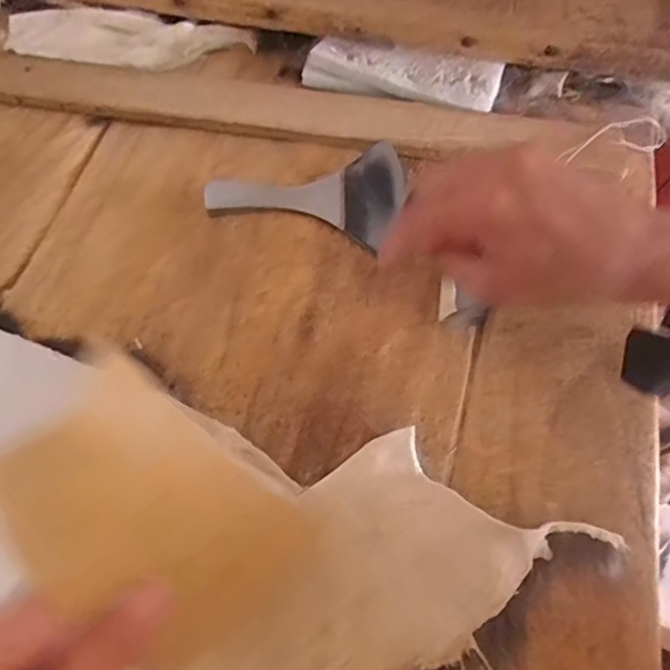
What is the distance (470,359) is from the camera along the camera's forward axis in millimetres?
360

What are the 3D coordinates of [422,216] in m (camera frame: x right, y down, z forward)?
(0.041, -0.056, 0.270)

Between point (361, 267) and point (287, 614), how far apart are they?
0.704 ft

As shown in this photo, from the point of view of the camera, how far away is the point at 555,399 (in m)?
0.34

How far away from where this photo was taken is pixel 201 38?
484mm

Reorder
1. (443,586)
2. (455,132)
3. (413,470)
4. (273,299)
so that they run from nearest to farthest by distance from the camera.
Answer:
1. (443,586)
2. (413,470)
3. (273,299)
4. (455,132)

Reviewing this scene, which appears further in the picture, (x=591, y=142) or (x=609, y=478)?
(x=591, y=142)

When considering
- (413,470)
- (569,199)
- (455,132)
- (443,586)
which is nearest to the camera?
(569,199)

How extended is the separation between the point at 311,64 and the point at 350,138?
0.08 meters

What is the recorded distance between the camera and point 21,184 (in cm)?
43.2

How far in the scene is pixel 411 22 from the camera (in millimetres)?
461

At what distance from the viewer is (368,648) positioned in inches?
10.91

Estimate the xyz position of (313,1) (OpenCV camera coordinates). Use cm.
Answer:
(-1.8, -27.2, 46.5)

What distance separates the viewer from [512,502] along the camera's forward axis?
315mm

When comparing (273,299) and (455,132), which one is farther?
(455,132)

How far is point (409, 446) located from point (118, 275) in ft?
0.74

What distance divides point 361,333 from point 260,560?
0.17m

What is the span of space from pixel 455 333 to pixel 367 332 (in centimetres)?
5.6

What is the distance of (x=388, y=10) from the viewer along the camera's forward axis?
0.46 meters

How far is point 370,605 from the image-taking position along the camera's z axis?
284mm

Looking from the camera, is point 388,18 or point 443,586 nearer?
point 443,586

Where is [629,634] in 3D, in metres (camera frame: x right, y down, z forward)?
(0.150, 0.152, 0.290)

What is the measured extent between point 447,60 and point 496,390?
10.69 inches
